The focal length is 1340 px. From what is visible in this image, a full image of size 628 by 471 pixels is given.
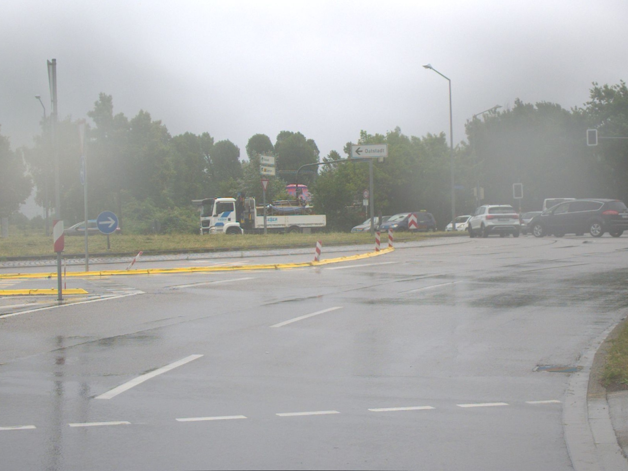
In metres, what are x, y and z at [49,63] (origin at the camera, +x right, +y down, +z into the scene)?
(-4.10, -2.64, 20.73)

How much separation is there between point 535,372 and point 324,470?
187 inches

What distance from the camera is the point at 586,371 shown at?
1240 cm

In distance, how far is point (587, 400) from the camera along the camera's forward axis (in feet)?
35.5

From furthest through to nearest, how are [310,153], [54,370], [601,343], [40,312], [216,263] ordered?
[310,153] > [216,263] > [54,370] > [40,312] > [601,343]

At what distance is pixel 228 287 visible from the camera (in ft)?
76.6

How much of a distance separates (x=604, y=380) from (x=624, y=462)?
3111mm

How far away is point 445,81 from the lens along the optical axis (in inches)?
1784

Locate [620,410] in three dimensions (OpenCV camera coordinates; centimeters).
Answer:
(228, 129, 1003)

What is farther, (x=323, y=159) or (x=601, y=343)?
(x=323, y=159)

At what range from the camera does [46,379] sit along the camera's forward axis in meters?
20.6

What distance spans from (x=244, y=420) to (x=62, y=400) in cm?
1185

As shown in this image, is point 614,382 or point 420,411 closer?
point 420,411

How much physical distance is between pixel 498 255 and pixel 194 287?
12.2m

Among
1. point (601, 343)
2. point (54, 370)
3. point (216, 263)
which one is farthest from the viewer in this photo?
point (216, 263)

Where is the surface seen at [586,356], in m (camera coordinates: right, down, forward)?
(2.73, 1.20, 13.54)

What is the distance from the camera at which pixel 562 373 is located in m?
12.5

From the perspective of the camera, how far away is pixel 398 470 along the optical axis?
25.8 feet

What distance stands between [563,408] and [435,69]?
3576 cm

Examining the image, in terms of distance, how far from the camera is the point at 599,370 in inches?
495

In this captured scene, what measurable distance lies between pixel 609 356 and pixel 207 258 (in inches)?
837

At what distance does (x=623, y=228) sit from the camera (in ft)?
187

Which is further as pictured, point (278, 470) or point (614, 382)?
point (614, 382)
